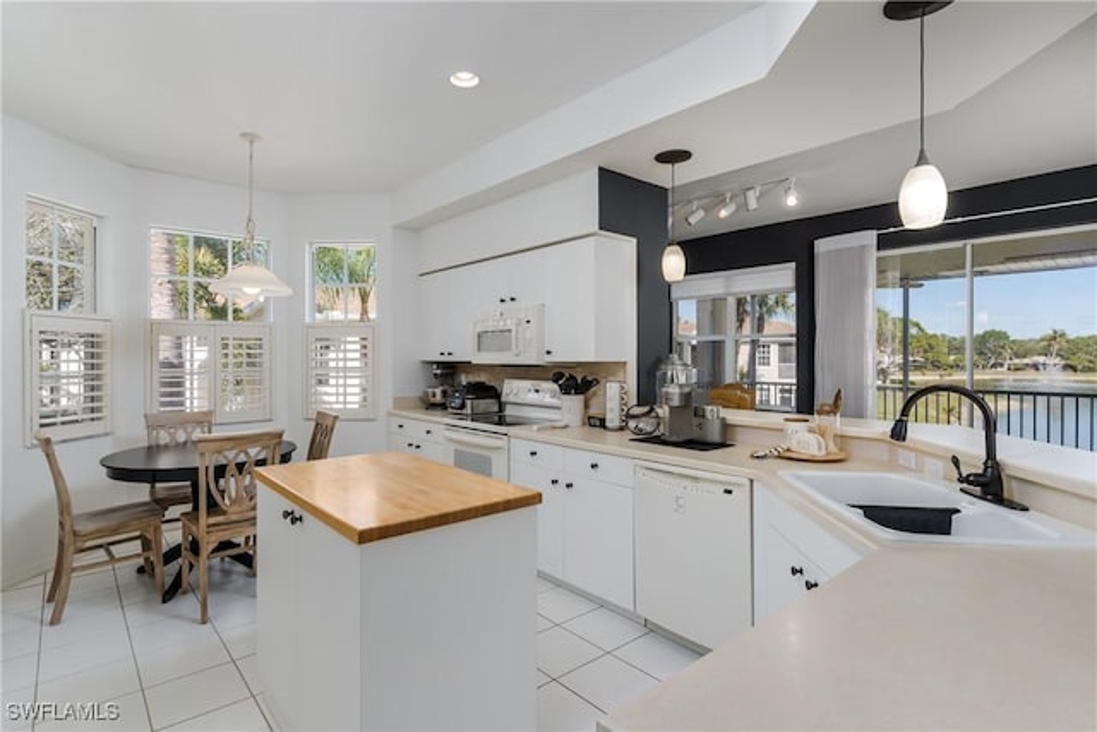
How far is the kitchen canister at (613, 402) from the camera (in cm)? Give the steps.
Endpoints: (614, 380), (616, 430)
Real span ~ 32.5 cm
Apparent span = sqrt((616 - 614)**2 + (430 - 380)**2) = 50 px
Focal length ~ 550 px
Depth = focal length * real span / apparent span = 550 * 32.5 / 50 = 357.5 cm
